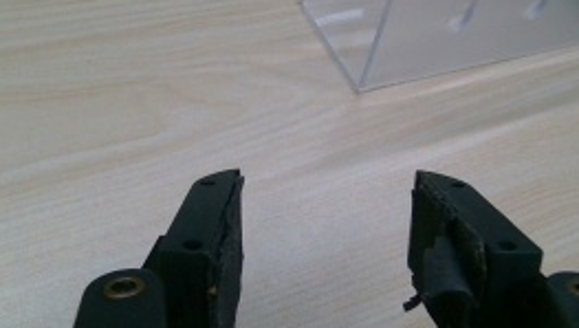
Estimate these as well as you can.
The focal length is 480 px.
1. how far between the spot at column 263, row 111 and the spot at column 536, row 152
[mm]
111 mm
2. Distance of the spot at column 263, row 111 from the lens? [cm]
18.8 cm
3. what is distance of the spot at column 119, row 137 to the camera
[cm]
17.2 cm
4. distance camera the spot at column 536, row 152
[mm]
193 mm
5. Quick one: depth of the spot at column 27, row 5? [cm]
20.8 cm
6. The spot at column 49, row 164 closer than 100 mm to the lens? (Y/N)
N
